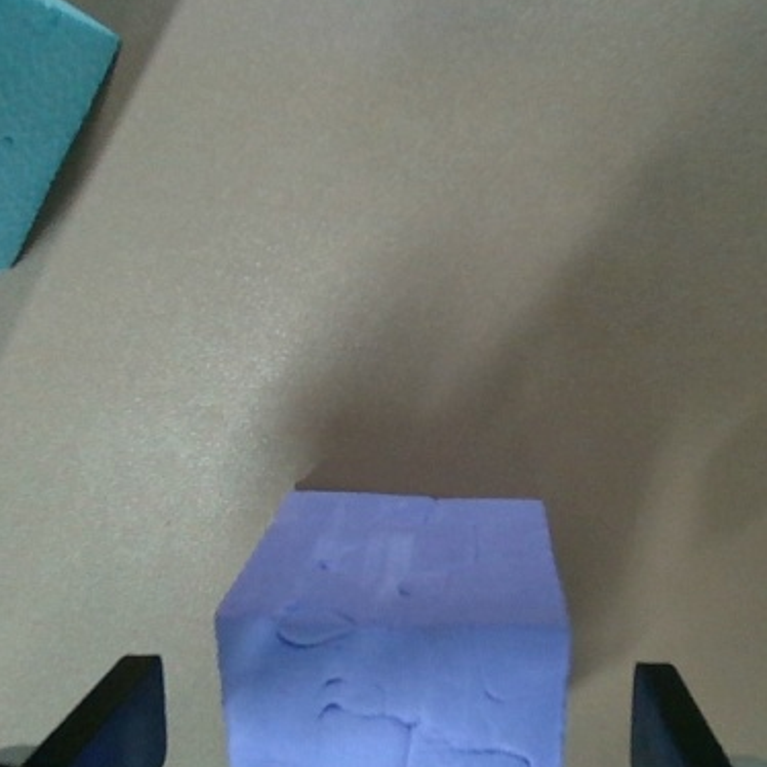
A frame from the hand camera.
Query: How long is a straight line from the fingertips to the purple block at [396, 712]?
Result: approximately 0.9 in
